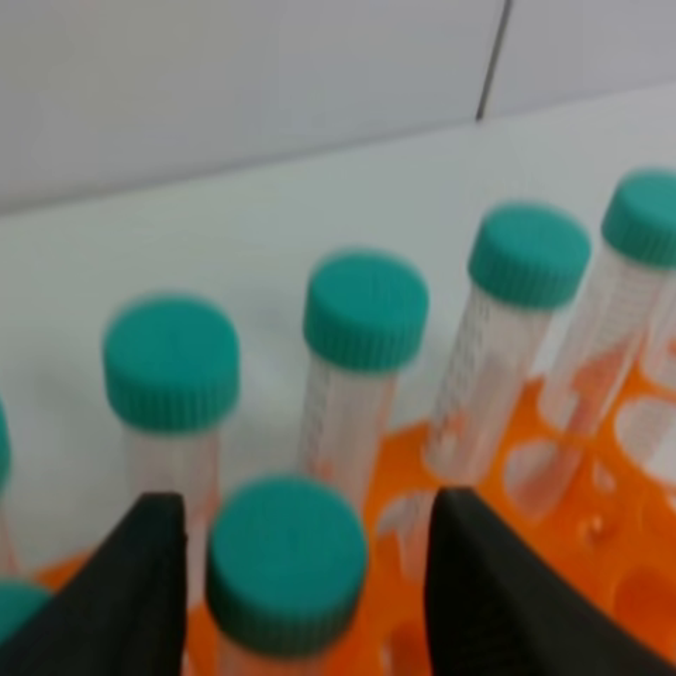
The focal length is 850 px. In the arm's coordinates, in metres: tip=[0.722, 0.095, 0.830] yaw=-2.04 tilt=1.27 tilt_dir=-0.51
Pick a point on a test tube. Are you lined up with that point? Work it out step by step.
Test tube: at (368, 299)
Spot straight below the gripper: (310, 551)
Offset right in the image ≈ 0.009 m
Offset up in the image ≈ 0.042 m
Image right, in the arm's axes = (cos(yaw), sin(yaw)) = (cos(-2.04), sin(-2.04)) = (-0.452, -0.892)
Image up, in the arm's axes = (-sin(yaw), cos(yaw)) = (0.892, -0.452)
Move = offset right × image right + offset up × image up = 0.009 × (-0.452, -0.892) + 0.042 × (0.892, -0.452) = (0.033, -0.027) m
Target = tip + move = (0.722, 0.095) + (0.033, -0.027) = (0.755, 0.068) m
Distance to move = √(0.033² + (-0.027)²) = 0.043 m
Lined up (within 0.02 m)? 0.043 ≥ 0.02, so no
